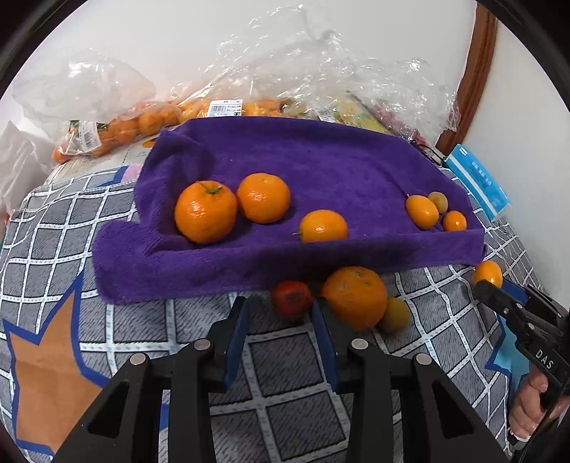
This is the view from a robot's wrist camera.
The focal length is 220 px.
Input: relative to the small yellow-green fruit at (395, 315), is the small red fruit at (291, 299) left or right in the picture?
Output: left
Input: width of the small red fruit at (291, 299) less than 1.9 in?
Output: yes
